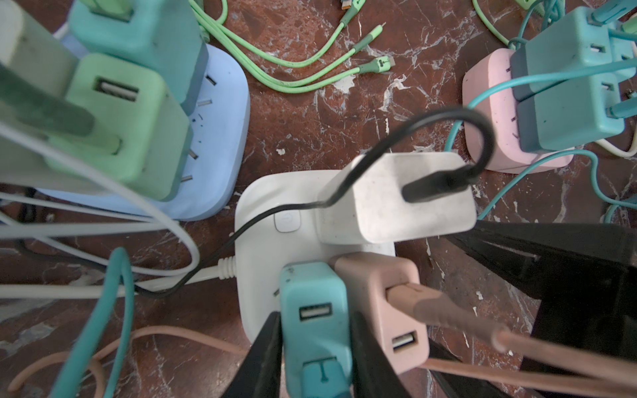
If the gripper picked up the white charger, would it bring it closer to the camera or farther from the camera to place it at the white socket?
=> Farther
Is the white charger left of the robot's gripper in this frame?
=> No
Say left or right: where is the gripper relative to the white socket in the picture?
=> Right
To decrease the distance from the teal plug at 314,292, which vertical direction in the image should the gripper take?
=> Up
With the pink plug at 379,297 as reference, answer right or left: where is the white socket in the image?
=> Left
